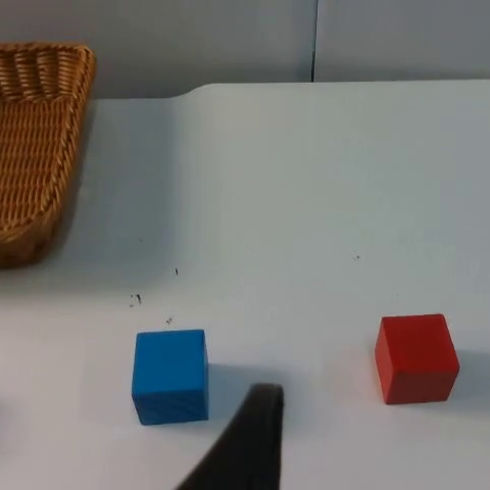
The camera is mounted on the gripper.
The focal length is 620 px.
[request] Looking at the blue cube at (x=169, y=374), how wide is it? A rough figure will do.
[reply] About 5 cm
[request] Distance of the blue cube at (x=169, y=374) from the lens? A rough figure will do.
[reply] About 43 cm
